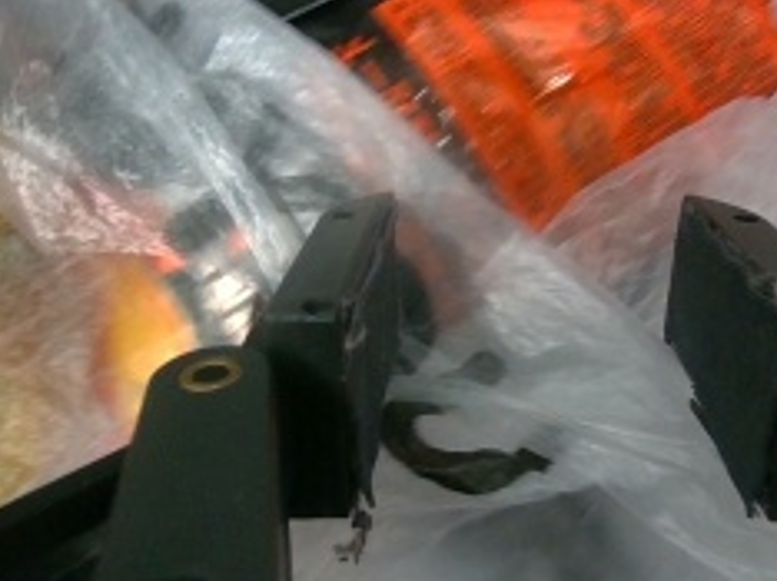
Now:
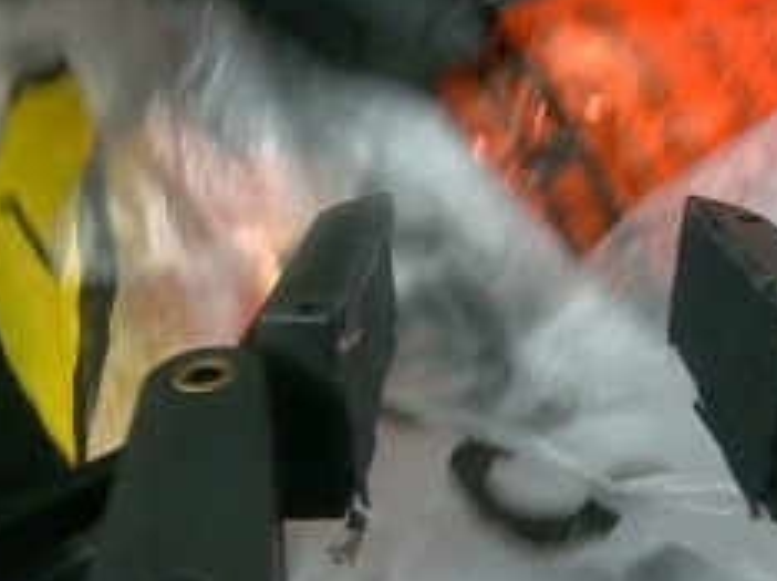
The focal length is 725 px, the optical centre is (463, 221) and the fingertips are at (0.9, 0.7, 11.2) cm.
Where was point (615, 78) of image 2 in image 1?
[511, 75]
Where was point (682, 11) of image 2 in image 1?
out of view
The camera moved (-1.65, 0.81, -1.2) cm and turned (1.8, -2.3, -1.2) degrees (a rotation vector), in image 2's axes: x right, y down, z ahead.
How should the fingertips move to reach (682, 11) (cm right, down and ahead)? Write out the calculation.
Match in image 1: out of view, so can't triangulate
Depth ≈ 14.2 cm
Right of the camera = (x - centre x) × depth / focal length = (682 - 463) × 14.2 / 725 = 4.3 cm
Down from the camera = (y - centre y) × depth / focal length = (11 - 221) × 14.2 / 725 = -4.1 cm
Offset = (right, down, depth) - fingertips = (4.3, -4.1, 14.2) - (0.9, 0.7, 11.2) = (3.4, -4.8, 3.0) cm
Between the fingers? no
